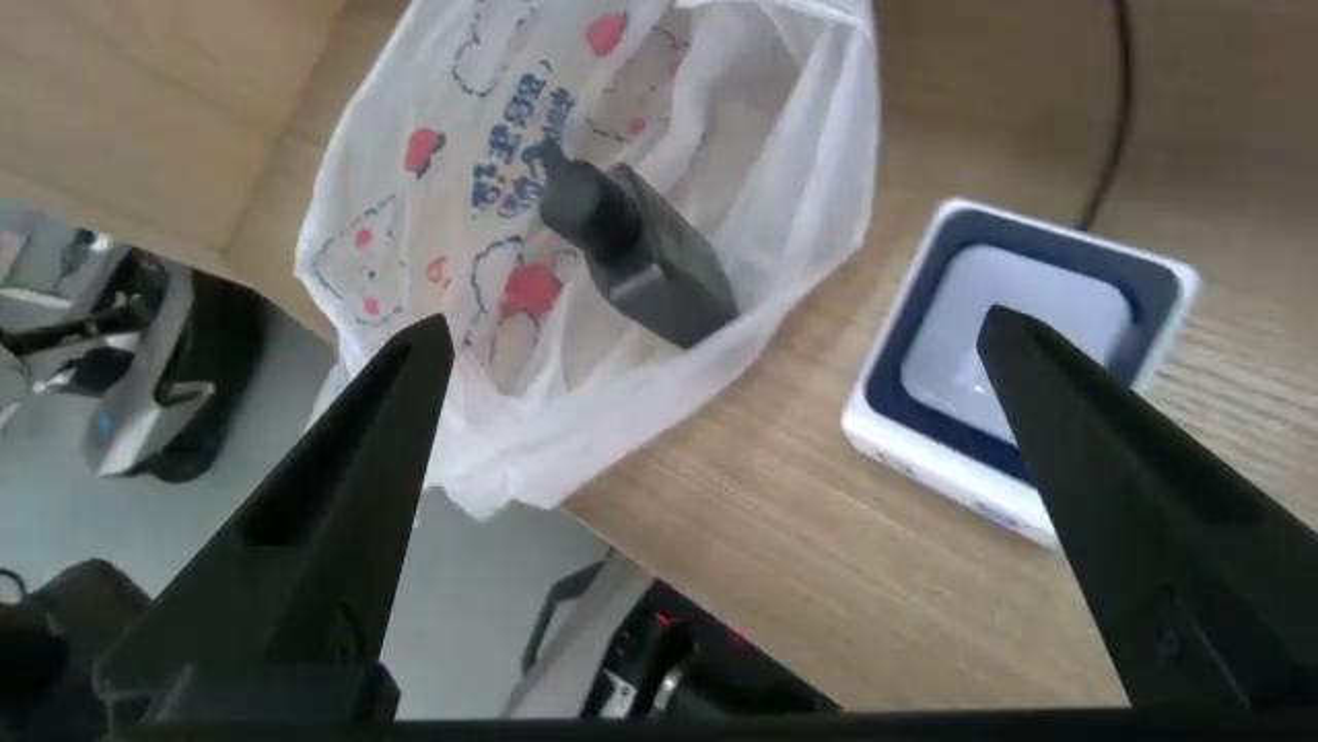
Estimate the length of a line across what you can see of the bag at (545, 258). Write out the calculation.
Actual size ≈ 26.8 cm
Opposite edges: (297, 258), (843, 258)
Size in pixels = 843 - 297 = 546 px
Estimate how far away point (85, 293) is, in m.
1.768
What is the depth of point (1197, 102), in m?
0.305
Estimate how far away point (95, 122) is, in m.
0.524
